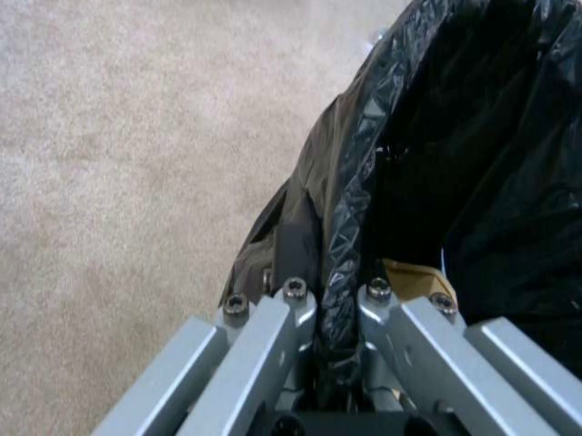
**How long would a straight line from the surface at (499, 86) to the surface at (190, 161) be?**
about 577 mm

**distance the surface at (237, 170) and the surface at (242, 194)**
about 51 mm

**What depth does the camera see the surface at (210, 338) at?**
about 78 mm

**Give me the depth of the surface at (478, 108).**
about 162 mm

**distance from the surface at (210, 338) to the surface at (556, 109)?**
about 195 mm

